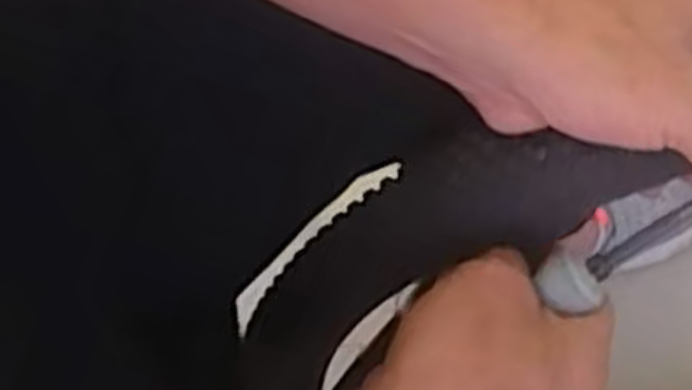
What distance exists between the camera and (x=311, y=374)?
0.549m

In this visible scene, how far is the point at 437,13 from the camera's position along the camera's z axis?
0.410 m

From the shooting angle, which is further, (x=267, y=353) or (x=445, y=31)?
(x=267, y=353)

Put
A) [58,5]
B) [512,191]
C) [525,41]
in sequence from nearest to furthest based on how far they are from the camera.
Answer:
[525,41]
[512,191]
[58,5]

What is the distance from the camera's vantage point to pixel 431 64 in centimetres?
43.3

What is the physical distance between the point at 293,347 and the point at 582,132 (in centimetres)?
19.7

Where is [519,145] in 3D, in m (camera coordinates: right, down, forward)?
(0.072, -0.021, 0.460)

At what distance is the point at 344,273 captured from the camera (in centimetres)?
55.1

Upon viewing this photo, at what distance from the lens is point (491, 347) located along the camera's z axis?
1.422 feet

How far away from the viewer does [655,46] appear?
16.37 inches

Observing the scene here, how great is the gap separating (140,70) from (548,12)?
0.226 metres

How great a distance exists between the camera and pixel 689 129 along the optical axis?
1.368 feet

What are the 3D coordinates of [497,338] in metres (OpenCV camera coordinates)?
(0.060, 0.057, 0.436)

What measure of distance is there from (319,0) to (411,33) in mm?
36

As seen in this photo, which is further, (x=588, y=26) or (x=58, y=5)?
(x=58, y=5)

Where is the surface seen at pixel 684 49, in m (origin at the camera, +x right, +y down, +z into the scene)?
(0.131, -0.057, 0.422)

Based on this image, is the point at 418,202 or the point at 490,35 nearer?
the point at 490,35

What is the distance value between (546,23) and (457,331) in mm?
124

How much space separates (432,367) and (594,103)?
119 mm

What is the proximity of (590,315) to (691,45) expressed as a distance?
123 millimetres

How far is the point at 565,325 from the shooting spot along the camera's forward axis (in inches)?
18.12

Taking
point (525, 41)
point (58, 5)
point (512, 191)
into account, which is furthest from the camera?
point (58, 5)

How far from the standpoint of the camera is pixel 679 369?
0.933 metres
